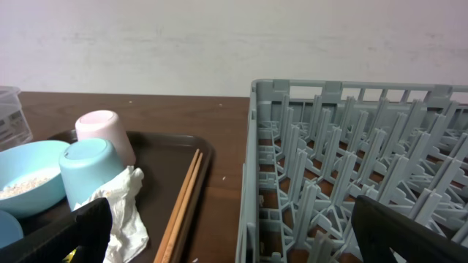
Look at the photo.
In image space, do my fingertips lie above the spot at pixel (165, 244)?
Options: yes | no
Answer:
yes
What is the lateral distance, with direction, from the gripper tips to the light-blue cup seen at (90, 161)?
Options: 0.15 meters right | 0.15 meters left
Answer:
0.15 meters left
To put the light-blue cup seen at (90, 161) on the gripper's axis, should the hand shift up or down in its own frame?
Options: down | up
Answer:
down
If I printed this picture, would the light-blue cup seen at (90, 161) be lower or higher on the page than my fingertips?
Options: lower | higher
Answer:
higher
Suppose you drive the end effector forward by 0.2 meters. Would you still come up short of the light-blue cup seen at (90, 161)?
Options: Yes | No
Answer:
No
